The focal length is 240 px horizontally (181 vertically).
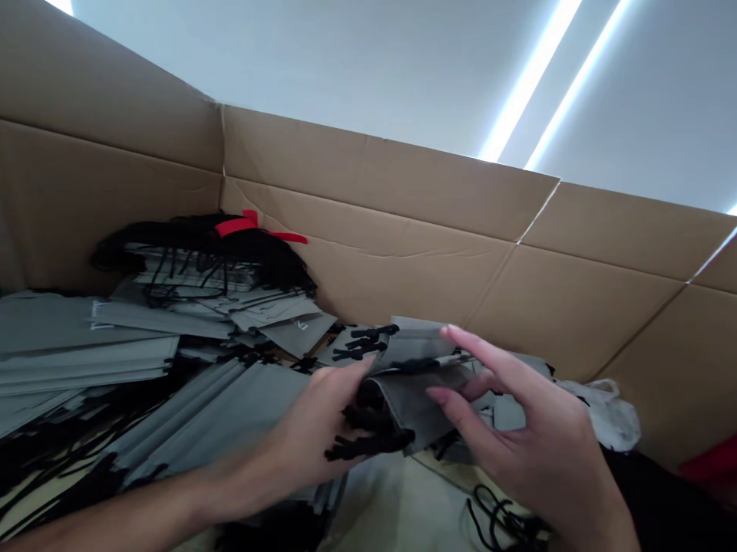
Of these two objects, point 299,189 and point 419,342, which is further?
point 299,189

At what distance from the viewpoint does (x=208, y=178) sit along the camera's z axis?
54.1 centimetres

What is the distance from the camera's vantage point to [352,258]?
616mm

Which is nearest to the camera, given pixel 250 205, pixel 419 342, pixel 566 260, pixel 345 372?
pixel 345 372

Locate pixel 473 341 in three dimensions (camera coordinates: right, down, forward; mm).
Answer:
(74, 61, 165)

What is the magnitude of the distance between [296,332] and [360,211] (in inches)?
15.21

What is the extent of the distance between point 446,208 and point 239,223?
18.25 inches

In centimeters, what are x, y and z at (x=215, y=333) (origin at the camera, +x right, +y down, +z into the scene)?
(-25.0, 12.6, 41.4)

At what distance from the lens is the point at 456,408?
0.545 feet

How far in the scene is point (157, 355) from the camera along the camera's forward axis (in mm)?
358

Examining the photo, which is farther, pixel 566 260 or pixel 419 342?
pixel 566 260

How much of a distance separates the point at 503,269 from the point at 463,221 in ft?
0.592

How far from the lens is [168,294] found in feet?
1.470

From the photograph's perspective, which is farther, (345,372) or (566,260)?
(566,260)

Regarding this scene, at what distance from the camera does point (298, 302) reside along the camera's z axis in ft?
1.816

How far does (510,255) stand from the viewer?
0.535 metres

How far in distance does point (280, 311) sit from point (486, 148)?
708 mm

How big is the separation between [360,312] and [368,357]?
1.525ft

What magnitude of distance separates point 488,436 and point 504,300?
50.1cm

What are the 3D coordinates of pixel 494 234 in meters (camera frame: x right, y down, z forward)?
(0.286, -0.126, 0.524)

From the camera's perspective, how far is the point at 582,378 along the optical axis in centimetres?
58.3

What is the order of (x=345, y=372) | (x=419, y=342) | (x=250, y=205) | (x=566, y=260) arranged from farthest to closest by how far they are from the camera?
1. (x=250, y=205)
2. (x=566, y=260)
3. (x=419, y=342)
4. (x=345, y=372)

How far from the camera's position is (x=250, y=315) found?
46.1 centimetres
